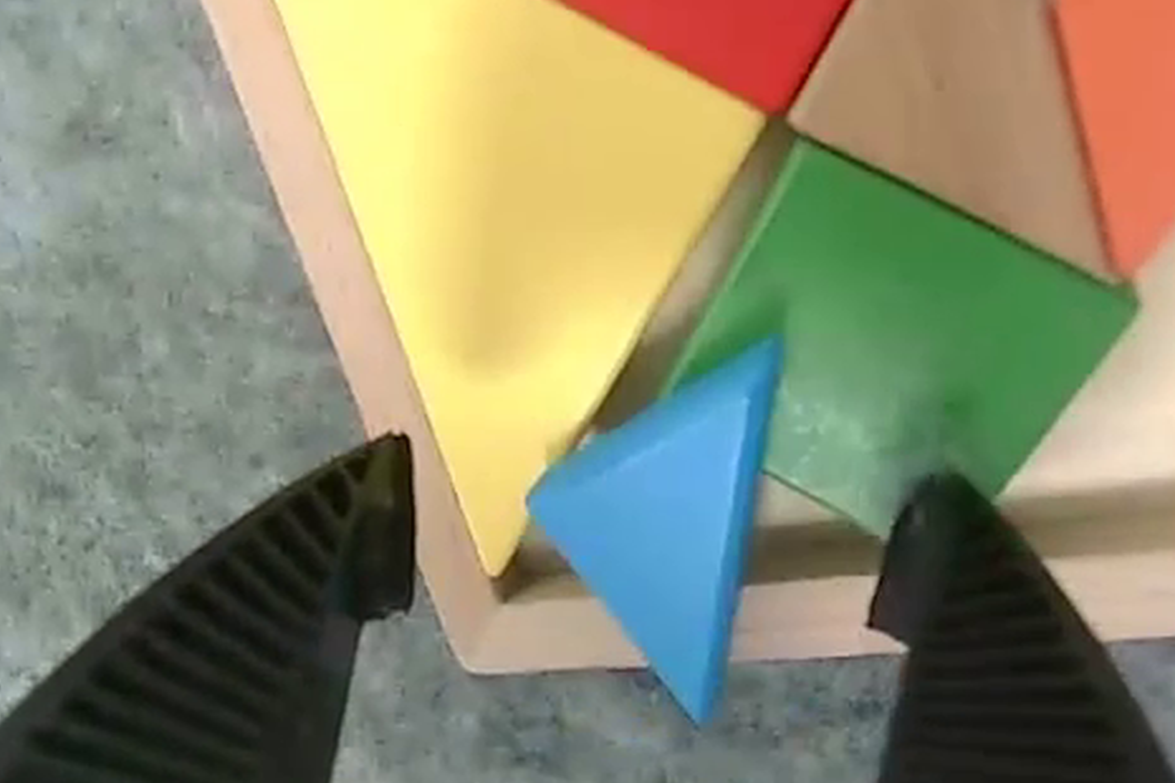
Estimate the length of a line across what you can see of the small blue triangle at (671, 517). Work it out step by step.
Actual size ≈ 2.7 cm
Opposite edges: (532, 493), (751, 531)
Apparent size = √((751 - 532)² + (531 - 493)²) = 222 px
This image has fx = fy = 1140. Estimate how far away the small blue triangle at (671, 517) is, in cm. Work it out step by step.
Distance from the camera = focal length × actual size / apparent size = 1140 × 2.7 / 222 = 13.9 cm
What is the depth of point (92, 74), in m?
0.160
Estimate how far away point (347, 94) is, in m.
0.139
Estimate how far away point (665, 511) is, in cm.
13.2
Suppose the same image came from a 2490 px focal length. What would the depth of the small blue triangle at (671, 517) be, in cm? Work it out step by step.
Distance from the camera = focal length × actual size / apparent size = 2490 × 2.7 / 222 = 30.3 cm
